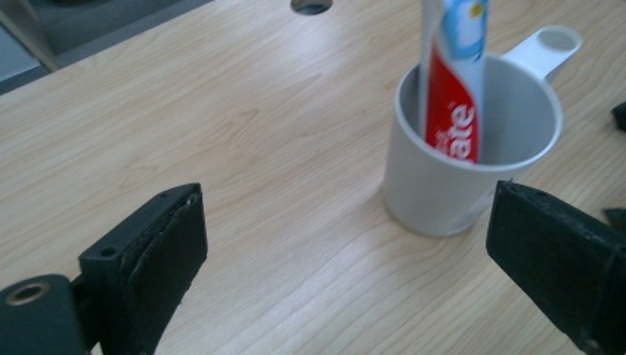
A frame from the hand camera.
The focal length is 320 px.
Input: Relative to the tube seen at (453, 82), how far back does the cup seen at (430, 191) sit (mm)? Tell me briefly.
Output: Looks like 33 millimetres.
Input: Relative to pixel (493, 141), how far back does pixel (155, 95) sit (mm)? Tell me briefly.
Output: Looks like 115 millimetres.
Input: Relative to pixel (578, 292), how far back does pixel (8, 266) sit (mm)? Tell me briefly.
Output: Looks like 165 millimetres.
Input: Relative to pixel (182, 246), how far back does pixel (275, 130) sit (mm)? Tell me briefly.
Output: Looks like 199 millimetres.
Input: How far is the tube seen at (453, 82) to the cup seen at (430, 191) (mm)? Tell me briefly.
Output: I'd say 59 millimetres.
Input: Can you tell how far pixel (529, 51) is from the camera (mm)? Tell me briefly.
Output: Roughly 169 millimetres.
